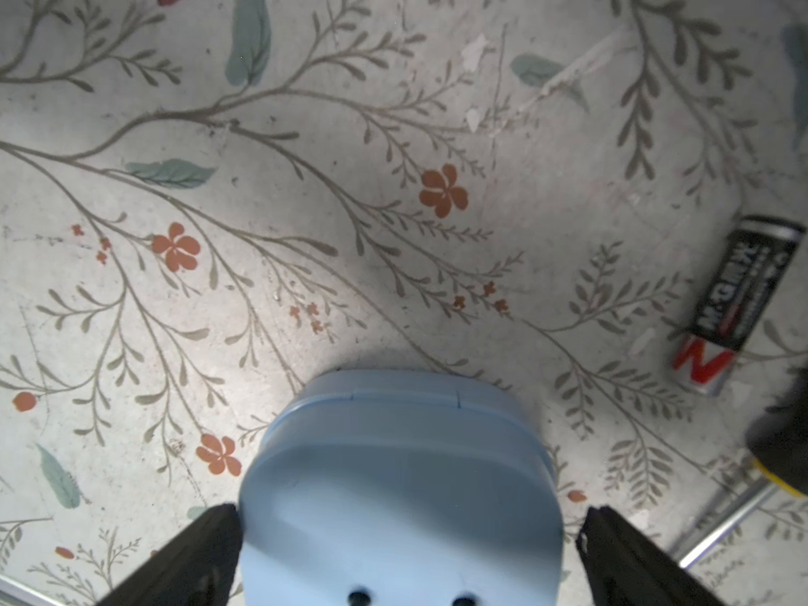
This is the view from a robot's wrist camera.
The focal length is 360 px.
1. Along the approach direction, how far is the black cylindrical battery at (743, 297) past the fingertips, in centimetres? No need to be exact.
3 centimetres.
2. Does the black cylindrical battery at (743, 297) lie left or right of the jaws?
Right.
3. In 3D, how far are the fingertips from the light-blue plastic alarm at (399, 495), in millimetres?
11 millimetres.
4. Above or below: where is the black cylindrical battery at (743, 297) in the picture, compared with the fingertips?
Above.
